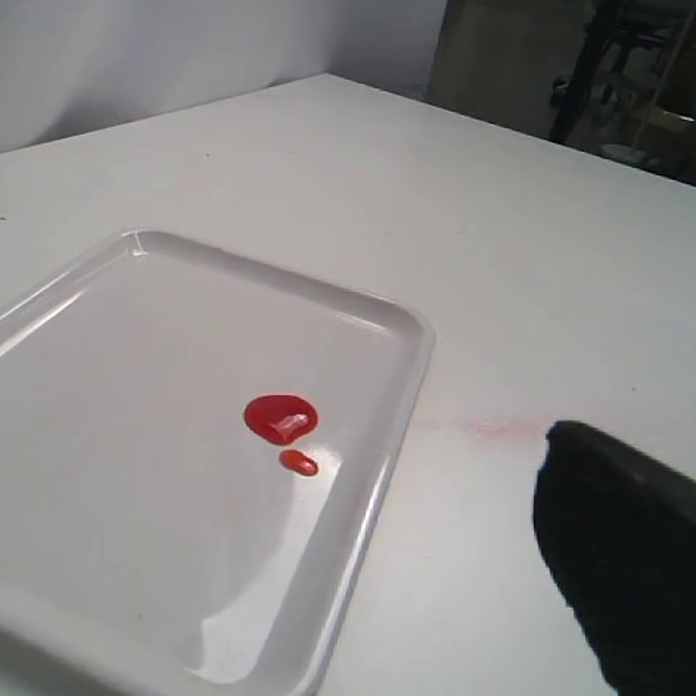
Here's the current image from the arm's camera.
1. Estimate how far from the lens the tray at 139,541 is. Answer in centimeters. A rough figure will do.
26 centimeters
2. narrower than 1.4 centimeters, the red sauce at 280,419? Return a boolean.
false
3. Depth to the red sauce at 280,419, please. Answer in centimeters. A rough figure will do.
33 centimeters
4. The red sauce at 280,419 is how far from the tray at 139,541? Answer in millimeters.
94 millimeters
